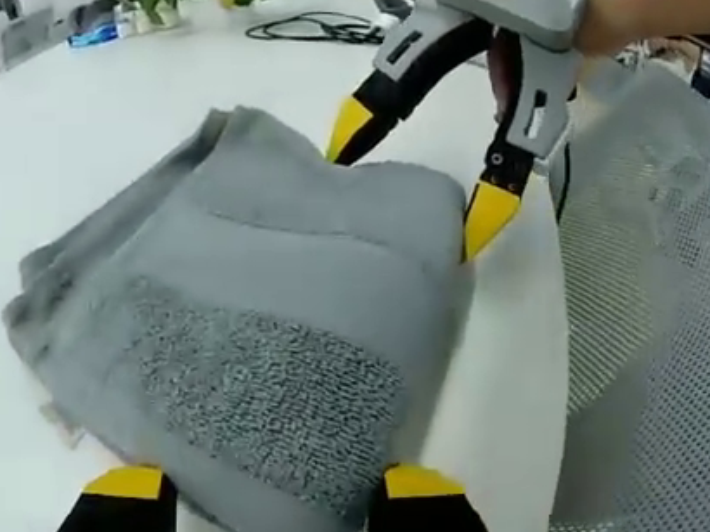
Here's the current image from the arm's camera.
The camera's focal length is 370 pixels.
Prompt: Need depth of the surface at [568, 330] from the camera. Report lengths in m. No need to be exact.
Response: The camera is 0.19 m from the surface at [568, 330].

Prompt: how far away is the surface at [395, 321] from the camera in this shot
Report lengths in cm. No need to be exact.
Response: I'd say 13 cm.

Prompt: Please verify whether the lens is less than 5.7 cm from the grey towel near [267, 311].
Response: no

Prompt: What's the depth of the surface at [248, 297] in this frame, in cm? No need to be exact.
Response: Somewhere near 13 cm.

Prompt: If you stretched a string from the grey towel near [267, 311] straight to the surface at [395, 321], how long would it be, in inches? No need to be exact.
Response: Around 2 in.

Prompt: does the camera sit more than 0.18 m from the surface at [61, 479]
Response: no

